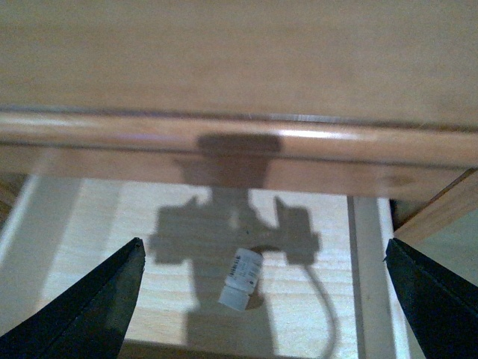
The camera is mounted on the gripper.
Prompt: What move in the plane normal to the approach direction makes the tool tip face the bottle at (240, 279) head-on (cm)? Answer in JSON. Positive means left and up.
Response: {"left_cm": 0.7, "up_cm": -16.8}

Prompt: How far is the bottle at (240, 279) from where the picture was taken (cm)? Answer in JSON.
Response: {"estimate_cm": 30.5}

